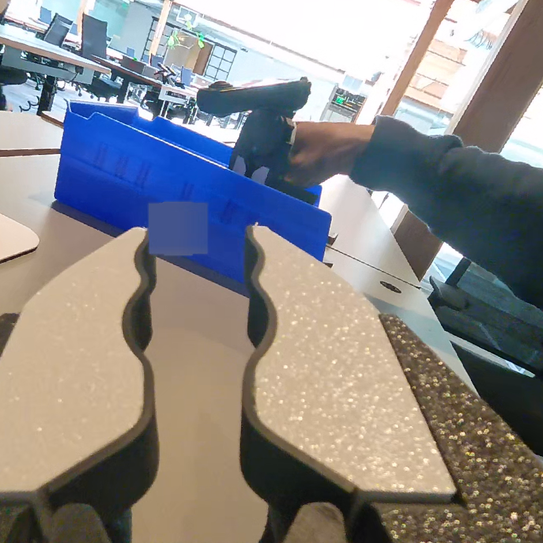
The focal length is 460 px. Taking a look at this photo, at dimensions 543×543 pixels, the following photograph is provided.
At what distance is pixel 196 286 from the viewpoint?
1.385ft

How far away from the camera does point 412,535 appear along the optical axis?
61 millimetres

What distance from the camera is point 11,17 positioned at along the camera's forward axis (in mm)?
4465

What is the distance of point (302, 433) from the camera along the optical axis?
7.1 centimetres

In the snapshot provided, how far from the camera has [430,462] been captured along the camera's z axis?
7.0 cm

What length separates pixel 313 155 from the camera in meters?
0.518

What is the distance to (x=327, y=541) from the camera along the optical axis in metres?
0.057
